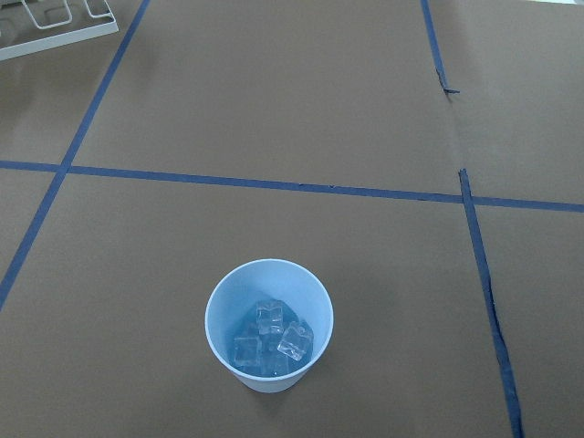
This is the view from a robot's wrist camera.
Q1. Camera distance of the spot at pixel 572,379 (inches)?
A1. 12.7 inches, roughly.

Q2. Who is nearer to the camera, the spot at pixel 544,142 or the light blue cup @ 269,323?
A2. It's the light blue cup @ 269,323.

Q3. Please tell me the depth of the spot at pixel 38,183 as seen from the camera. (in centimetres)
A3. Roughly 40.8 centimetres.

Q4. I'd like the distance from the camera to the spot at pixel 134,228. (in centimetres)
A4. About 38.4 centimetres from the camera.

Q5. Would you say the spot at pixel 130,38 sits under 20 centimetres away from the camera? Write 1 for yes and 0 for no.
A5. 0

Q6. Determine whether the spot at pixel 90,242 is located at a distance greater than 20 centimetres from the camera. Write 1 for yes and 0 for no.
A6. 1

